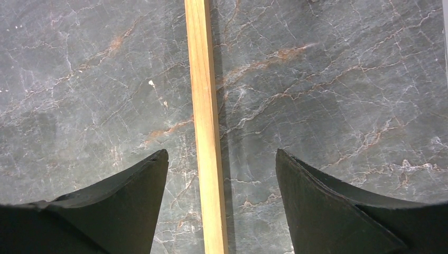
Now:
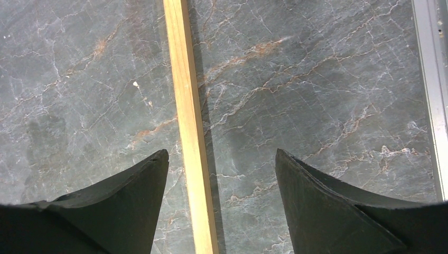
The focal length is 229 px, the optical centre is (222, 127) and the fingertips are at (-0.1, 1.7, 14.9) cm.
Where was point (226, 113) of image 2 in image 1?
[244, 118]
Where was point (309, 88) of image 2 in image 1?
[331, 97]
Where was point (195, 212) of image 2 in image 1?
[207, 216]
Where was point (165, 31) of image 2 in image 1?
[185, 30]
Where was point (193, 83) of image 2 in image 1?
[212, 85]
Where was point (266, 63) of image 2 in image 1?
[288, 69]
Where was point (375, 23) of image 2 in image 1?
[404, 35]
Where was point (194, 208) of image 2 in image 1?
[205, 211]
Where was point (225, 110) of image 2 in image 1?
[243, 114]
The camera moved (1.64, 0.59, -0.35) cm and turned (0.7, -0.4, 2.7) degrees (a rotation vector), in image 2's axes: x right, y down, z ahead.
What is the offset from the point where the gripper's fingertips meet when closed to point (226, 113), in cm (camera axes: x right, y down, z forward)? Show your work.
Match in image 1: (244, 118)
Lens distortion: small
Corrected for the turn = (244, 118) rotated by (-0.7, 0.4, -2.7) degrees = (245, 120)
Shift in x = 245 - 226 = 19 px
Pixels from centre = 245 - 222 = 23 px
Depth = (focal length * move right - pixels from centre * move ahead) / shift = (229 * 1.64 - 23 * (-0.35)) / 19 = (375.56 - (-8.05)) / 19 = 383.61 / 19 = 20.2 cm
Right of the camera = (x - centre x) * depth / focal length = (226 - 222) * 20.2 / 229 = 0.4 cm
Down from the camera = (y - centre y) * depth / focal length = (113 - 127) * 20.2 / 229 = -1.2 cm
From the fingertips = (right, down, depth) - fingertips = (0.4, -1.2, 20.2) - (-0.1, 1.7, 14.9) = (0.5, -2.9, 5.3) cm
Between the fingers? no
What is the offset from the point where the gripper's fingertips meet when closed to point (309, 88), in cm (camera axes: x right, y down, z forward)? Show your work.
Match in image 1: (331, 97)
Lens distortion: small
Corrected for the turn = (331, 97) rotated by (-0.7, 0.4, -2.7) degrees = (331, 95)
Shift in x = 331 - 309 = 22 px
Pixels from centre = 331 - 222 = 109 px
Depth = (focal length * move right - pixels from centre * move ahead) / shift = (229 * 1.64 - 109 * (-0.35)) / 22 = (375.56 - (-38.15)) / 22 = 413.71 / 22 = 18.8 cm
Right of the camera = (x - centre x) * depth / focal length = (309 - 222) * 18.8 / 229 = 7.1 cm
Down from the camera = (y - centre y) * depth / focal length = (88 - 127) * 18.8 / 229 = -3.2 cm
From the fingertips = (right, down, depth) - fingertips = (7.1, -3.2, 18.8) - (-0.1, 1.7, 14.9) = (7.2, -4.9, 3.9) cm
Between the fingers? no
